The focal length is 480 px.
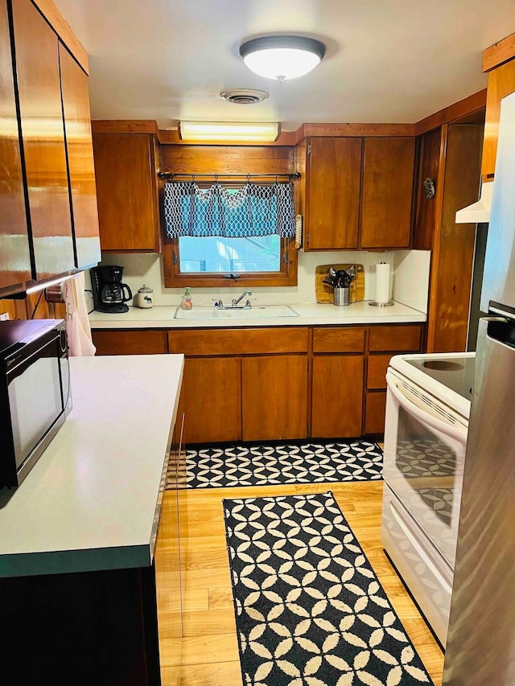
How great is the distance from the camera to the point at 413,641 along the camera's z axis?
176 cm

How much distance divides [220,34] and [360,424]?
8.22ft

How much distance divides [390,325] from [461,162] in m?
1.08

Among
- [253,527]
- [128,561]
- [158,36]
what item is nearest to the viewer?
[128,561]

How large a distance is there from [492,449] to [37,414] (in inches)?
44.9

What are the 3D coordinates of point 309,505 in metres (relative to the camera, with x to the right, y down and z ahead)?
(0.29, 0.90, 2.64)

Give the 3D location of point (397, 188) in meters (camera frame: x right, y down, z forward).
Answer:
(0.97, -1.07, 3.32)

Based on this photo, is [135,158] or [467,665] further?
[135,158]

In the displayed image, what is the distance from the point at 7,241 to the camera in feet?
3.25

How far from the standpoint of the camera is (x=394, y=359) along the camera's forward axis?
211 cm

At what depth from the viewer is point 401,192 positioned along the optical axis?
333 centimetres

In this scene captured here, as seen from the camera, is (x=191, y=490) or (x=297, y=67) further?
(x=191, y=490)

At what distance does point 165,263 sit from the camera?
3.60m

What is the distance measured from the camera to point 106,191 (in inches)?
122

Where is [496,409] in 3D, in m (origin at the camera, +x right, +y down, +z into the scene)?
(0.59, 0.16, 1.18)

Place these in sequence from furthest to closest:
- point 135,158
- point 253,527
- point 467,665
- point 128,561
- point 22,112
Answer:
point 135,158, point 253,527, point 467,665, point 22,112, point 128,561

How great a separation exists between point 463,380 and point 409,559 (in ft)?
2.50

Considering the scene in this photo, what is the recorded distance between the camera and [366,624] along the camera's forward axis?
1.83m

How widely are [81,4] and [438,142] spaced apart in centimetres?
227

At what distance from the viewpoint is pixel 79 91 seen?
1738 mm

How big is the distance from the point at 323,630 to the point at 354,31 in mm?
2197

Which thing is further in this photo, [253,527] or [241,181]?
[241,181]

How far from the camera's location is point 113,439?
1.33m
